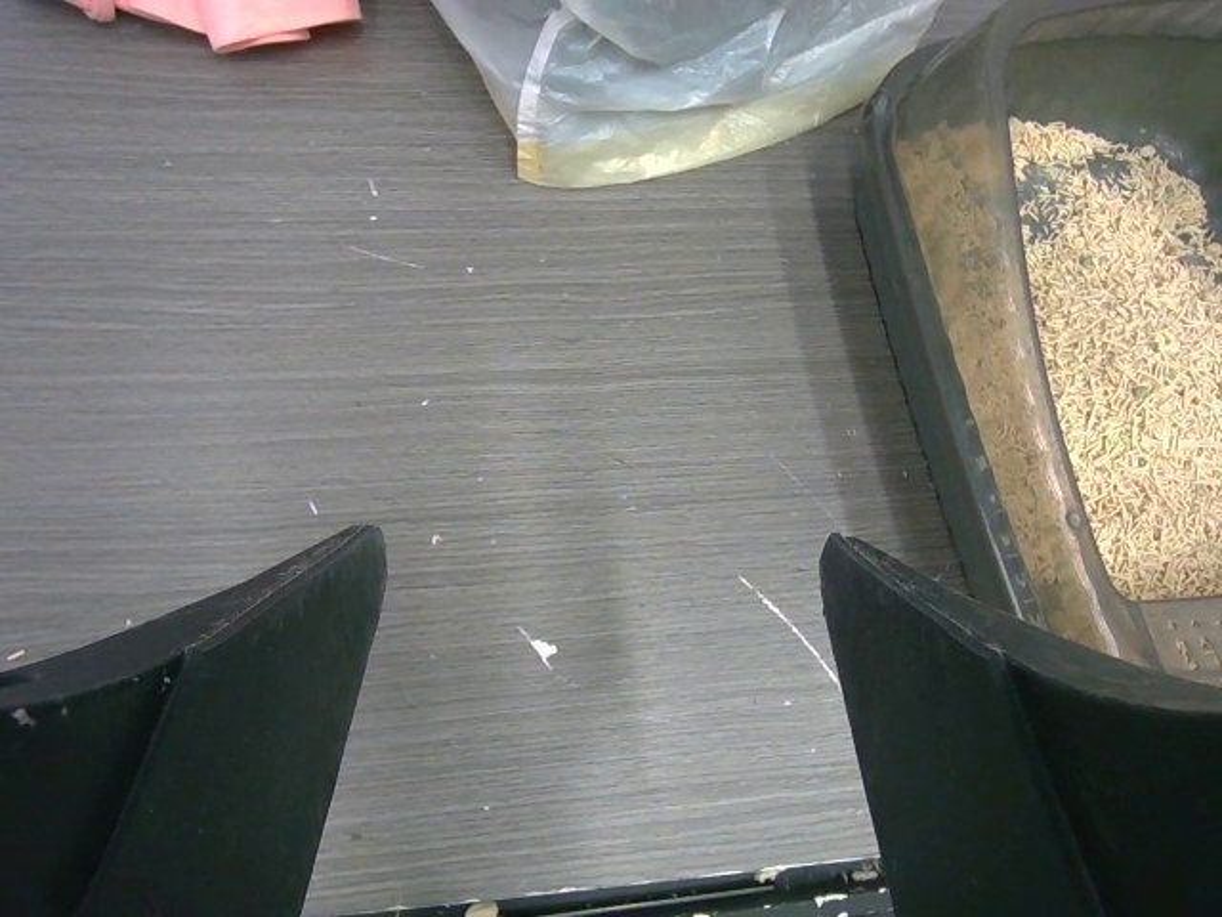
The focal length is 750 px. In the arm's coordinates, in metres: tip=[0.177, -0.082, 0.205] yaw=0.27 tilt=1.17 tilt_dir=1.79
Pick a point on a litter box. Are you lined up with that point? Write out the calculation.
Litter box: at (1117, 71)
Where the gripper would land if lowered straight down: (549, 617)
Gap right in the picture: about 0.291 m
Gap up in the picture: about 0.289 m
Picture right, in the arm's axes = (cos(yaw), sin(yaw)) = (cos(0.27), sin(0.27)) = (0.964, 0.267)
Picture up, in the arm's axes = (-sin(yaw), cos(yaw)) = (-0.267, 0.964)
Move = gap right * picture right + gap up * picture up = 0.291 * (0.964, 0.267) + 0.289 * (-0.267, 0.964) = (0.203, 0.356) m
New position = tip + move = (0.177, -0.082) + (0.203, 0.356) = (0.380, 0.274) m
Distance to move = sqrt(0.203^2 + 0.356^2) = 0.410 m
Lined up (within 0.02 m)? 0.410 >= 0.02, so no
